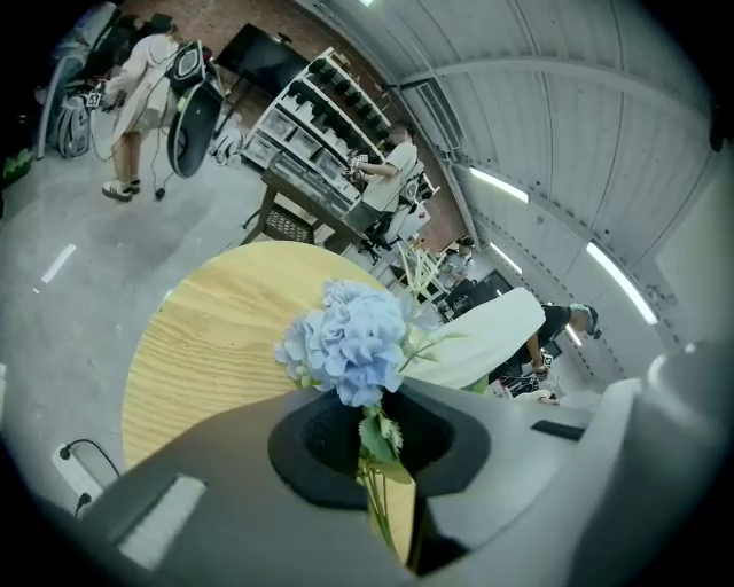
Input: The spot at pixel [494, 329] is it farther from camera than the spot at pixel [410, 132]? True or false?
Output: False
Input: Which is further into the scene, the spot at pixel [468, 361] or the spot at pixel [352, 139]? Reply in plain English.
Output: For the spot at pixel [468, 361] versus the spot at pixel [352, 139], the deeper object is the spot at pixel [352, 139].
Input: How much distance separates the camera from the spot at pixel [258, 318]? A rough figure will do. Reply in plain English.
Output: The distance between the lens and the spot at pixel [258, 318] is 0.15m.
